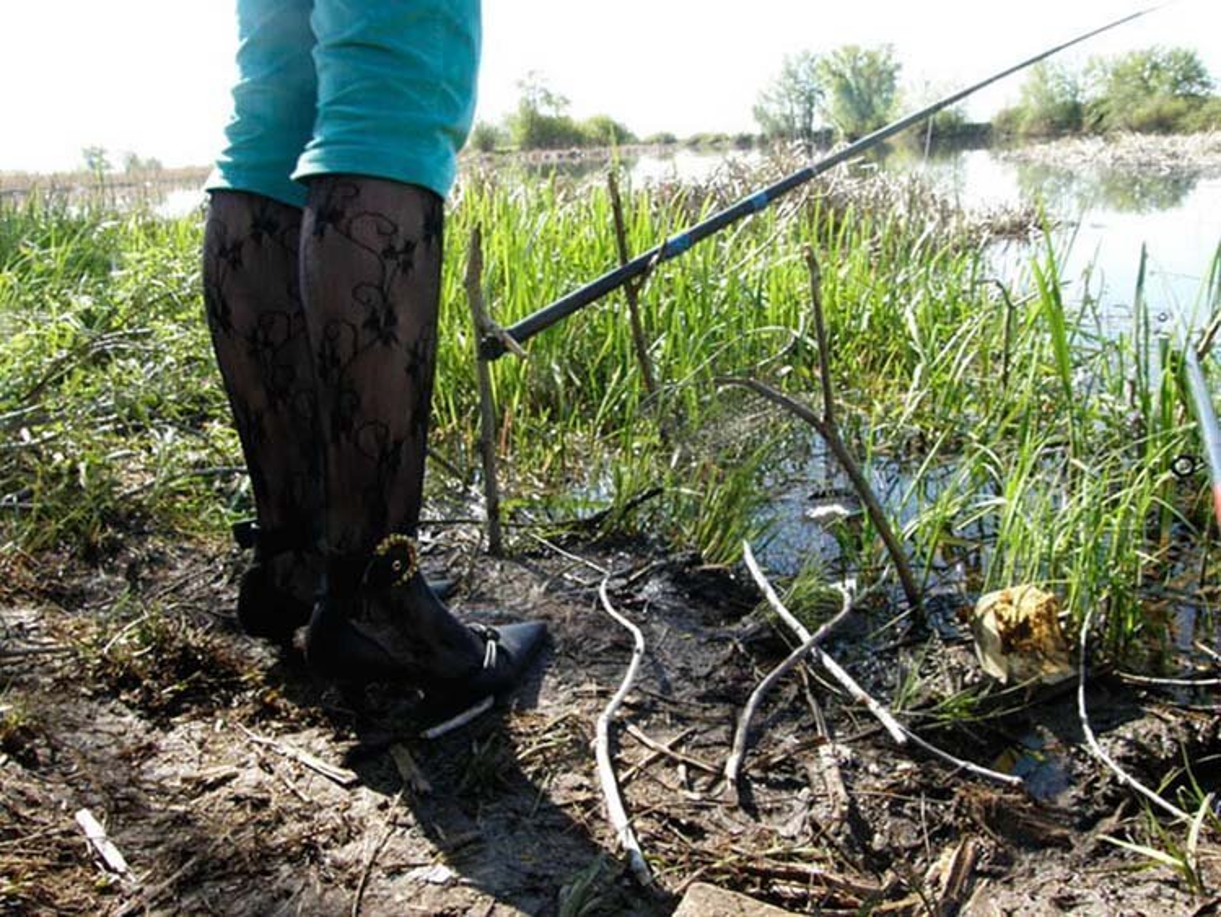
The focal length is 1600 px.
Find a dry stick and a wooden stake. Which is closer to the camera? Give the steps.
Dry stick: at (834, 438), depth ≈ 128.2 cm
Wooden stake: at (485, 391), depth ≈ 142.8 cm
Depths: 128.2 < 142.8
Closer to the camera: dry stick
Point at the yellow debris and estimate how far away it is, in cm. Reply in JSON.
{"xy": [1021, 636], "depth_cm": 127.2}
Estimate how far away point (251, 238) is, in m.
1.160
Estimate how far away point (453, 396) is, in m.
1.834
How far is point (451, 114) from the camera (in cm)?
108.9
